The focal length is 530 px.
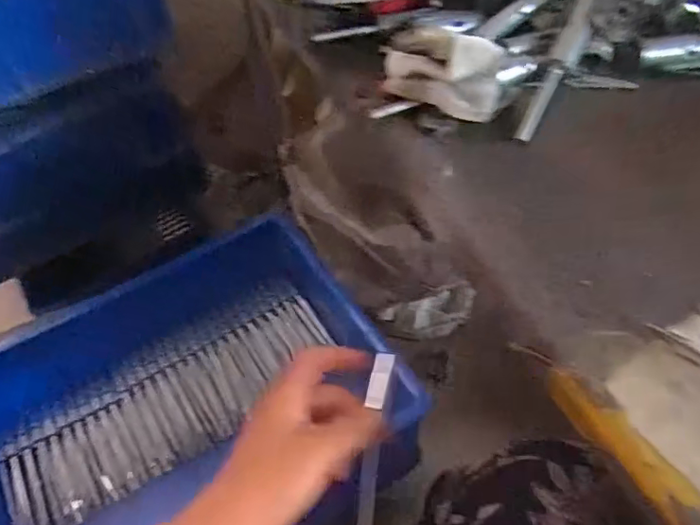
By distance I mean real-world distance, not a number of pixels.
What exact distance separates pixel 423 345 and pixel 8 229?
663mm

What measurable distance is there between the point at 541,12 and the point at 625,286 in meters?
0.273

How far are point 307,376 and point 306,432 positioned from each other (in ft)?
0.142

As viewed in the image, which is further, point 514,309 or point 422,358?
point 422,358

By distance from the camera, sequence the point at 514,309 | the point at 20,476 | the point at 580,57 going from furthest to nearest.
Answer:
the point at 20,476
the point at 580,57
the point at 514,309

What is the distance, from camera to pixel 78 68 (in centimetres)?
69.3

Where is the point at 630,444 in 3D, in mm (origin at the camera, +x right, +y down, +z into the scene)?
(151, 98, 278)

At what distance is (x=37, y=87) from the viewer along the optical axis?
681mm

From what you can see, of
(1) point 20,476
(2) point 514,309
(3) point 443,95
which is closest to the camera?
(2) point 514,309

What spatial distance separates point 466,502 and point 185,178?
0.685m

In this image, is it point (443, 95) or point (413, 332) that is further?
point (413, 332)

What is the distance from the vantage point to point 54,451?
1.843ft

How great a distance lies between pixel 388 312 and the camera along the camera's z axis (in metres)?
0.883

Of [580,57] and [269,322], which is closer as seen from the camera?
[580,57]

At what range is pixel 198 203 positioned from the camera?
937mm

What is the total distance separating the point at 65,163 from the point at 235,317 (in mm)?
376

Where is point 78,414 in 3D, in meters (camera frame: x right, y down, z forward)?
(-0.294, 0.165, 0.574)

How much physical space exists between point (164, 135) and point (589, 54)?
620mm

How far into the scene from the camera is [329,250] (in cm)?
87.3

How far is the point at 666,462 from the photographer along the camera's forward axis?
0.879 feet

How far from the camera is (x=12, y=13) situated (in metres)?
0.603

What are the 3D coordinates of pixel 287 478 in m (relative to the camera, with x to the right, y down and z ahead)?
(-0.036, 0.125, 0.302)

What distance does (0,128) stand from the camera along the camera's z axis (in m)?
0.685
